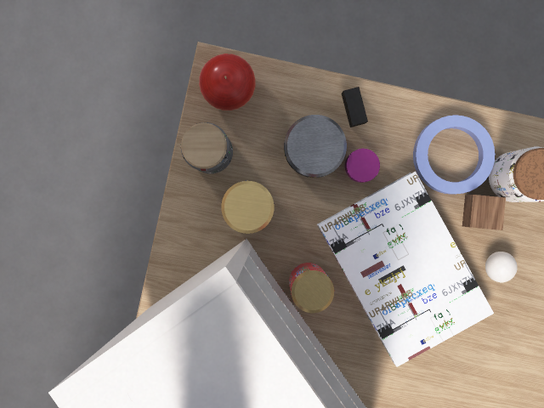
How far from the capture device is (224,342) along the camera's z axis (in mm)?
604

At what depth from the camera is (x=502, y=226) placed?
3.484ft

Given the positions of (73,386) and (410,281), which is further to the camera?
(410,281)

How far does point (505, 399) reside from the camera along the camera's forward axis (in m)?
1.106

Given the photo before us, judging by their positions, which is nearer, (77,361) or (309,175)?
(309,175)

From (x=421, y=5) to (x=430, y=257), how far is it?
115.5 cm

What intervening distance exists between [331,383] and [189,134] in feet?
1.142

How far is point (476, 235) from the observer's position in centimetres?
110.6

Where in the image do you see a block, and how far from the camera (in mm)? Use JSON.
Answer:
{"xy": [354, 107], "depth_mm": 1076}

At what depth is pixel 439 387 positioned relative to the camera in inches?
43.54

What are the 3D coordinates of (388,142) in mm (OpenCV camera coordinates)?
(163, -86, 1106)

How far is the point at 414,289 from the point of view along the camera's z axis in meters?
1.070

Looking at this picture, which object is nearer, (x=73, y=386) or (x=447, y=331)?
(x=73, y=386)

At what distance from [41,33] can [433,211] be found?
1.352 meters

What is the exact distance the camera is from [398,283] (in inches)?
42.13

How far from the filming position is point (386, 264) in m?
1.070

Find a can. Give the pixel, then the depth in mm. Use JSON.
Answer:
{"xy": [314, 146], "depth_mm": 1071}

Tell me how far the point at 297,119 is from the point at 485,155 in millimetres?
263

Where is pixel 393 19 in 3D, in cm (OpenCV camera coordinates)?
(31.3, -47.8, 205.0)
